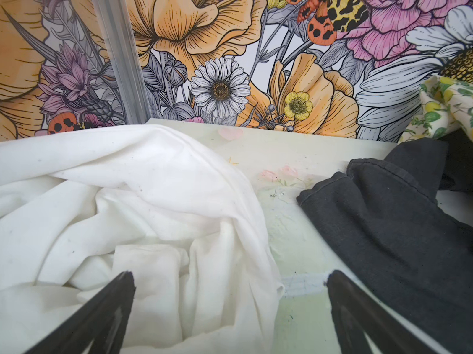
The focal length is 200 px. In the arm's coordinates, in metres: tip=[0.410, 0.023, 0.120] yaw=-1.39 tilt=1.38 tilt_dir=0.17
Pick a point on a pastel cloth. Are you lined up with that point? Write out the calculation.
Pastel cloth: at (448, 100)
Going straight down, the gripper lands at: (226, 351)
Error right in the picture ≈ 0.314 m
Error up in the picture ≈ 0.232 m
Picture right, in the arm's axes = (cos(yaw), sin(yaw)) = (cos(-1.39), sin(-1.39)) = (0.180, -0.984)
Picture up, in the arm's axes = (-sin(yaw), cos(yaw)) = (0.984, 0.180)
Move = error right * picture right + error up * picture up = 0.314 * (0.180, -0.984) + 0.232 * (0.984, 0.180) = (0.285, -0.267) m
Target = tip + move = (0.410, 0.023) + (0.285, -0.267) = (0.695, -0.244) m
Length of the move = sqrt(0.285^2 + (-0.267)^2) = 0.391 m
Lined up (within 0.02 m)? 0.391 >= 0.02, so no
